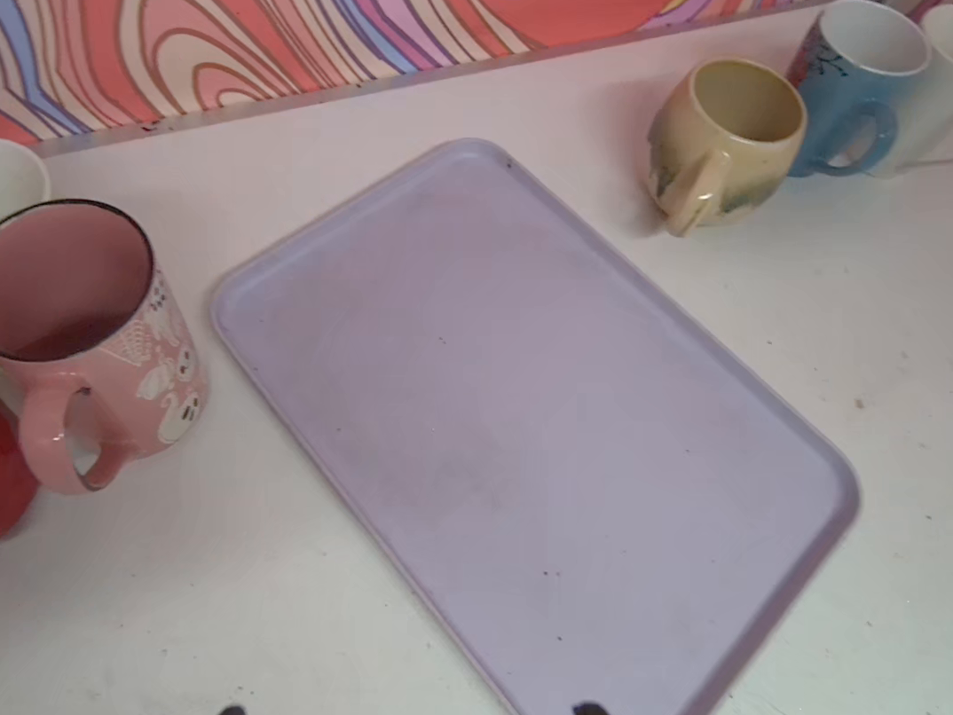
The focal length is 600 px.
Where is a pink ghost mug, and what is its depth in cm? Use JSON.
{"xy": [90, 286], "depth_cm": 33.1}
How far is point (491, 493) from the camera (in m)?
0.369
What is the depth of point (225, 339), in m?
0.389
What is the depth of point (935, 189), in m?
0.523
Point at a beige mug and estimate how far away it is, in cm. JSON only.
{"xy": [704, 138], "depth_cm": 40.8}
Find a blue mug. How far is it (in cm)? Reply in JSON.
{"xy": [864, 53], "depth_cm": 46.2}
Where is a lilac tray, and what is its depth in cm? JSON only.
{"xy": [593, 490], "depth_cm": 37.5}
